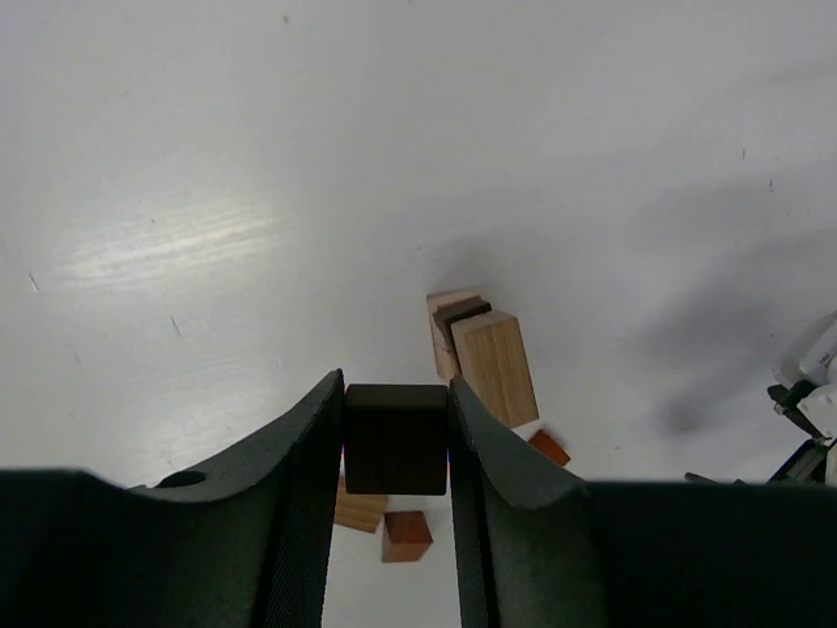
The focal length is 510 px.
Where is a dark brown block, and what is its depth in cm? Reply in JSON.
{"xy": [408, 539], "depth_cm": 35.1}
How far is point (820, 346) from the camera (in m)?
0.224
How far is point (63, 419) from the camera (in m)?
0.331
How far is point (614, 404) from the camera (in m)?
0.405
